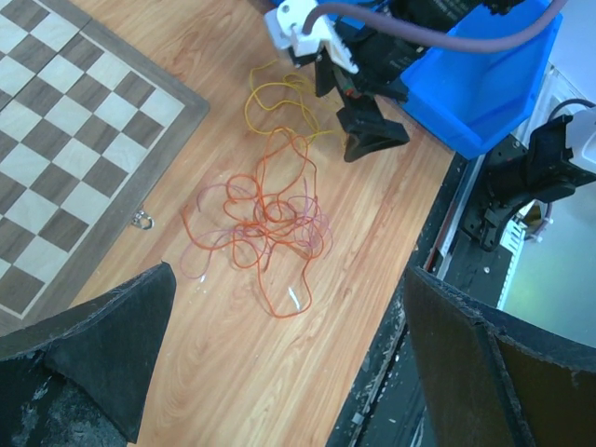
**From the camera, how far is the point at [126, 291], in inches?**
Around 4.3 in

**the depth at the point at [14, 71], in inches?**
Around 14.3 in

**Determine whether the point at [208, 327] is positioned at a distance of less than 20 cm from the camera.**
No

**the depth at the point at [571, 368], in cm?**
Around 6.4 cm

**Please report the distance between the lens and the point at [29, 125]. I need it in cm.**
Around 35.9 cm

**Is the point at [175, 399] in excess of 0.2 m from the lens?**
Yes

